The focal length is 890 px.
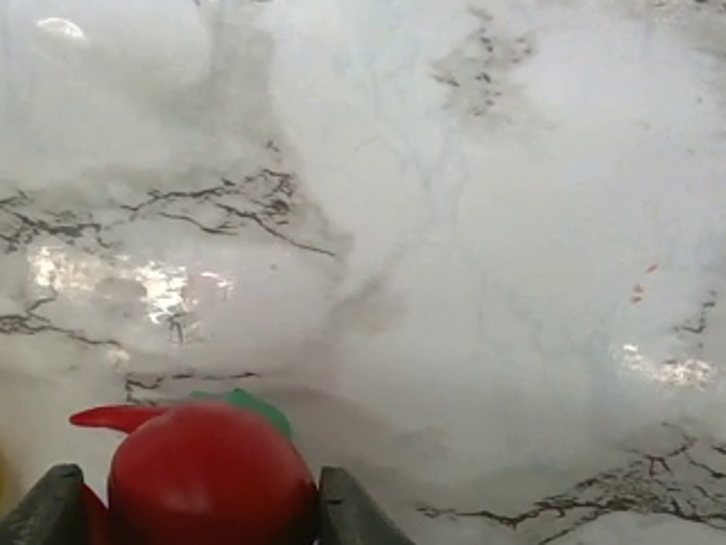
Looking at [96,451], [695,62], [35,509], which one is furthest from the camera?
[96,451]

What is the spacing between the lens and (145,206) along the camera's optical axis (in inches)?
6.47

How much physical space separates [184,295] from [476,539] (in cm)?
7.3

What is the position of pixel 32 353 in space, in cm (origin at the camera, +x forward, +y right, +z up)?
(17.2, -6.7, -1.6)

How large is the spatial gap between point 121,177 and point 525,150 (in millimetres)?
72

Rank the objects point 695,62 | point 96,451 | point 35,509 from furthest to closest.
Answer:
point 96,451 > point 695,62 > point 35,509

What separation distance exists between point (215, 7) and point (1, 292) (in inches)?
2.71

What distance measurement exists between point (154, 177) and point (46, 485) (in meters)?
0.06

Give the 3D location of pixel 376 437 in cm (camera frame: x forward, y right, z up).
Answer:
(16.9, 0.2, -3.2)

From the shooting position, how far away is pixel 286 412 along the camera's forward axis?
0.556 ft

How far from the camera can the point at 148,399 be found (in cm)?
17.2

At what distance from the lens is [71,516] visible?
11.8cm

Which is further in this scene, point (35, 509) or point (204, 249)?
point (204, 249)

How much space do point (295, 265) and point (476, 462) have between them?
0.164 feet

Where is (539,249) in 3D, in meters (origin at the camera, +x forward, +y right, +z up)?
(0.160, 0.030, 0.003)

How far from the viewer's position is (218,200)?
163 millimetres

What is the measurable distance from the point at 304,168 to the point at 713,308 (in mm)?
74

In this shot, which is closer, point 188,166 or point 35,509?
point 35,509

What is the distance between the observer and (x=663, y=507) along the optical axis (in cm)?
16.7

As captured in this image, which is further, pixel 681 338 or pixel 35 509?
pixel 681 338

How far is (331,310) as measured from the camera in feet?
0.54

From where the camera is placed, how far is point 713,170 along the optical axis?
0.15m

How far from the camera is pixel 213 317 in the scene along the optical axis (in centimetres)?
16.7
